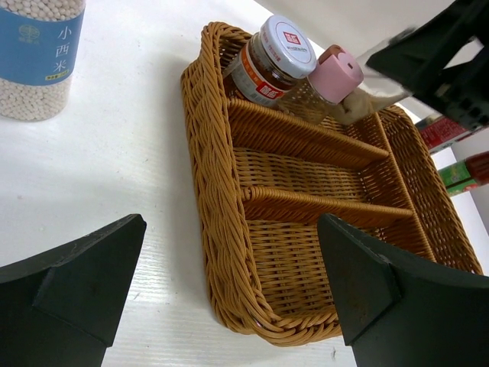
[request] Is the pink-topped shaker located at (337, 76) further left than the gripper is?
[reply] no
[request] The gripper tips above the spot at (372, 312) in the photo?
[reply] yes
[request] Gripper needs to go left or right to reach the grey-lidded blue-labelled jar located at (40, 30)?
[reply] left
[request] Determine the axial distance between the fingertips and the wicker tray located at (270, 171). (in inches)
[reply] 5.5 inches
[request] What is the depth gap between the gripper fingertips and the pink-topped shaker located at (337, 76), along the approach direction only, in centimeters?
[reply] 17.6 centimeters
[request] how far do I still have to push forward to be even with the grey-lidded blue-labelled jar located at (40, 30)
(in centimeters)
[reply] 8.0 centimeters
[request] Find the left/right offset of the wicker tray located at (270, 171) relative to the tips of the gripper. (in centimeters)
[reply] right 4.0 centimeters
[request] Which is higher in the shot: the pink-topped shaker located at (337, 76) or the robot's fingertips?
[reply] the pink-topped shaker located at (337, 76)
